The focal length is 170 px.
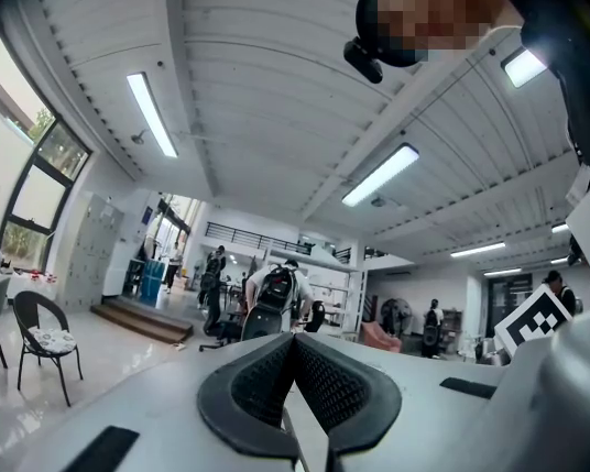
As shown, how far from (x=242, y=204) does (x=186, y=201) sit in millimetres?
2888

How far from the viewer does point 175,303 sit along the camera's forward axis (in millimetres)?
3126

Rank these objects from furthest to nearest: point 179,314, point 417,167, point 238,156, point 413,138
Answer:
point 179,314 > point 238,156 > point 417,167 > point 413,138

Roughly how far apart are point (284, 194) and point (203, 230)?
354.9 cm

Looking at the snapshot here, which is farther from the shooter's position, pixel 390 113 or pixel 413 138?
pixel 413 138

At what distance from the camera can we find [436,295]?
4.216 m

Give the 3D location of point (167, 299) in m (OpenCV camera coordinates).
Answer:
(-3.011, 1.466, 3.141)

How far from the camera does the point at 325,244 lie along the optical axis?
18.952 feet

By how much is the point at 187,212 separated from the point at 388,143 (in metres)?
5.409

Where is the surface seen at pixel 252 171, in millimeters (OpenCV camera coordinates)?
(-642, -1010, 2448)

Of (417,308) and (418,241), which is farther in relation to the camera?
(417,308)

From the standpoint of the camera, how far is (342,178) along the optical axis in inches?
79.94

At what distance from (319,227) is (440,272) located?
448.2 cm

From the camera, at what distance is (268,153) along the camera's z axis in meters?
2.043

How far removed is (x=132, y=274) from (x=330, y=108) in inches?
191.56

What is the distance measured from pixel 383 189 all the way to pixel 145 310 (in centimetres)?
436.7

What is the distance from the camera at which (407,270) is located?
533.0 centimetres

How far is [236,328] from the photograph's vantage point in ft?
6.382

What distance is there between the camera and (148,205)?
3.266 meters

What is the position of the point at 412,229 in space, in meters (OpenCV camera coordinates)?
(2.288, -0.165, 2.906)

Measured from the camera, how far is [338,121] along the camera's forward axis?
1485 mm

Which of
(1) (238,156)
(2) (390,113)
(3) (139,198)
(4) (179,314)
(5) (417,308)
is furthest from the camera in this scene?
(5) (417,308)

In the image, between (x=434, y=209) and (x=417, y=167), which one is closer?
(x=417, y=167)
